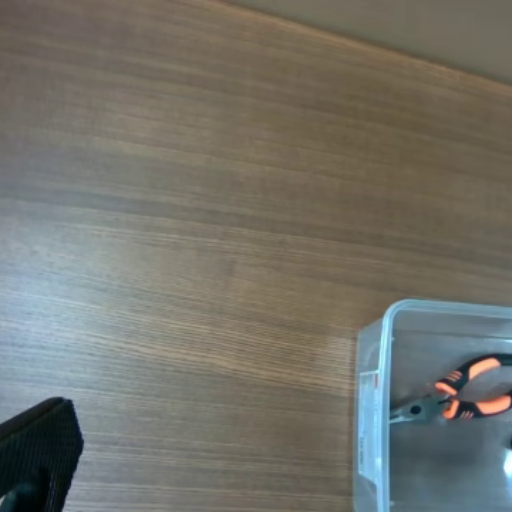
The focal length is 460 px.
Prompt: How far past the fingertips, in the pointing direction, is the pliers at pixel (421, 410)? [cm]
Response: Roughly 24.0 cm

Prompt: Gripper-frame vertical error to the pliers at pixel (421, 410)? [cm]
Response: 23.3 cm down

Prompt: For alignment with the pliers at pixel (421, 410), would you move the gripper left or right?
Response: Right

